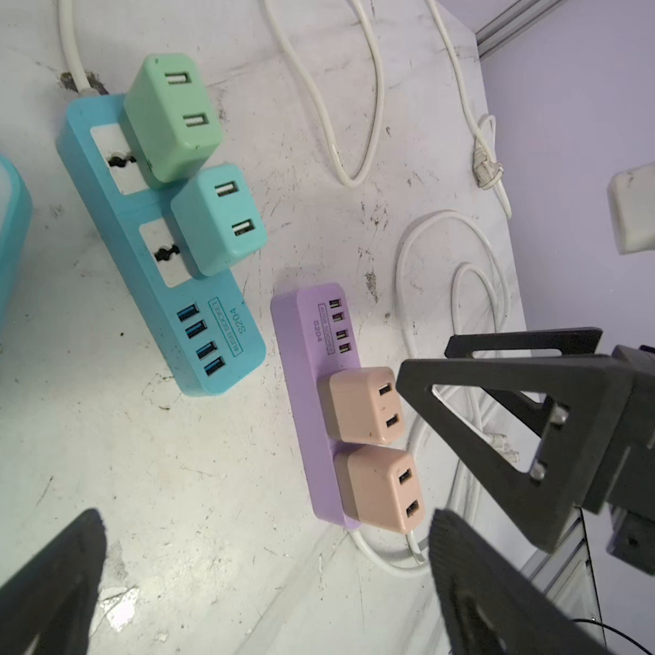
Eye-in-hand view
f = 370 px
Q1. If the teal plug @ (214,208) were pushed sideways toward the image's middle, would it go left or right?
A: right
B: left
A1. A

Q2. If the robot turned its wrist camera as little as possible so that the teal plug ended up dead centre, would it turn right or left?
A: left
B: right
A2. A

